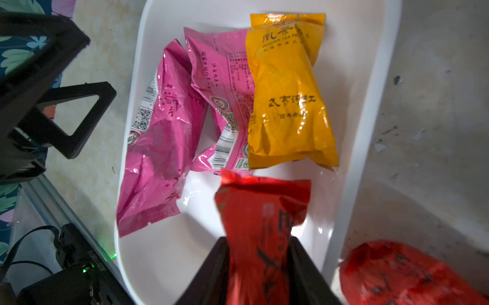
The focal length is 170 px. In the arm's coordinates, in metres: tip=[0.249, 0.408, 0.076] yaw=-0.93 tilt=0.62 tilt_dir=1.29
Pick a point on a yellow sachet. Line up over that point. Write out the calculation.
Yellow sachet: pixel (289, 127)
Going straight down, the gripper lands at: (248, 248)
Gap right in the image ≈ 0.021 m
Gap up in the image ≈ 0.063 m
Image right, in the arm's axes = (cos(yaw), sin(yaw)) = (cos(-0.93), sin(-0.93)) = (0.598, -0.802)
Image up, in the arm's axes = (-sin(yaw), cos(yaw)) = (0.802, 0.598)
Move = gap right × image right + gap up × image up = 0.021 × (0.598, -0.802) + 0.063 × (0.802, 0.598) = (0.063, 0.021) m
Target = tip + move = (0.249, 0.408) + (0.063, 0.021) = (0.312, 0.429) m
Length of the move = √(0.063² + 0.021²) = 0.066 m
Already lined up (within 0.02 m)? 0.066 ≥ 0.02, so no
